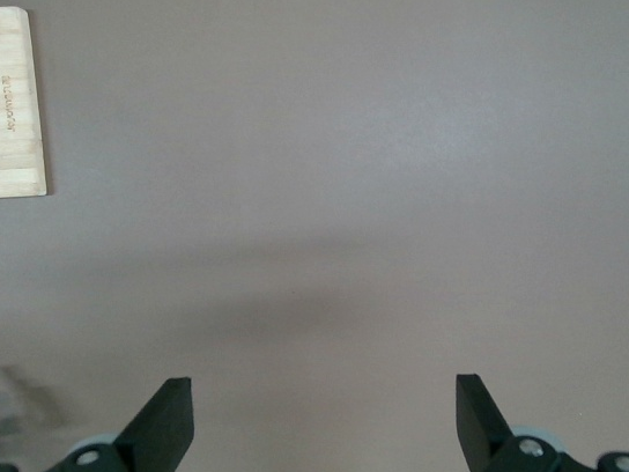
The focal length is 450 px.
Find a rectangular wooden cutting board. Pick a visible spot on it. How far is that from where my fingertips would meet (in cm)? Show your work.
Where the fingertips would meet: at (324, 382), depth: about 16.4 cm
Rectangular wooden cutting board: at (13, 171), depth: about 57.5 cm
Ahead = object depth - fingertip depth = 57.5 - 16.4 = 41.1 cm
Right of the fingertips: about -43.2 cm
Down from the fingertips: about -12.1 cm
Distance = sqrt(ahead^2 + right^2 + down^2) = sqrt(41.1^2 + (-43.2)^2 + (-12.1)^2) = 60.8 cm
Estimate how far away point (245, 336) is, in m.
0.603
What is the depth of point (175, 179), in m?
0.586
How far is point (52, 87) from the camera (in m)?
0.579
